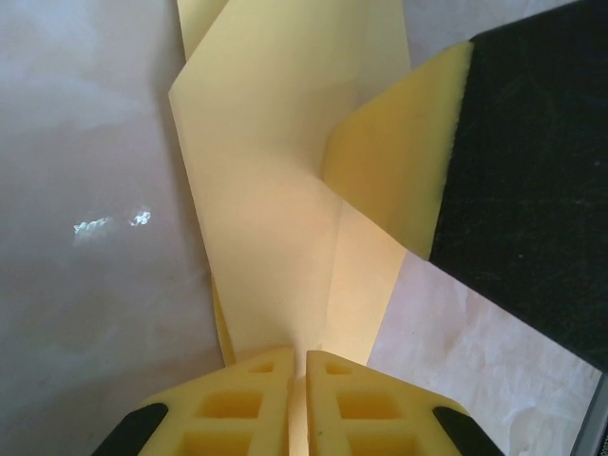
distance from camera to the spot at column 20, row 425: 6.7 cm
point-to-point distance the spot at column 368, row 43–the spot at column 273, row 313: 9.3 cm
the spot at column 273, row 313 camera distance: 10.0 cm
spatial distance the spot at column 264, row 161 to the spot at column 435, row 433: 7.1 cm
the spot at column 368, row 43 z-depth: 12.4 cm
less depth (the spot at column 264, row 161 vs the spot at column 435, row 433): The spot at column 435, row 433
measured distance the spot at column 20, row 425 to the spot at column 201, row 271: 4.4 cm
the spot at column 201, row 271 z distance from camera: 8.9 cm
